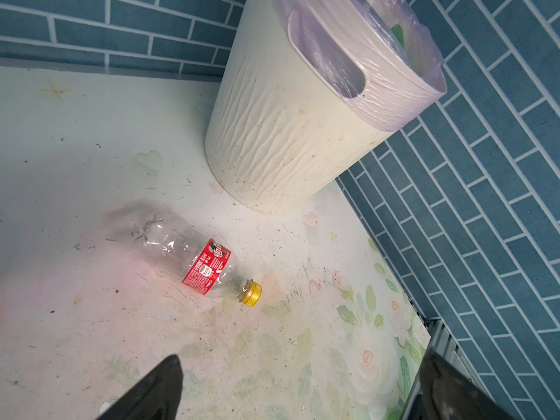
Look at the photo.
Which gripper side, right or left, should face the bottle located at <175, 246> for a sideways push, as the camera sees it?
[1] right
[2] left
2

Which edge of the yellow cap located at <252, 287>, left or right as the camera sees it, should a person grab to hold it at the end farthest from the gripper?
[1] left
[2] right
1

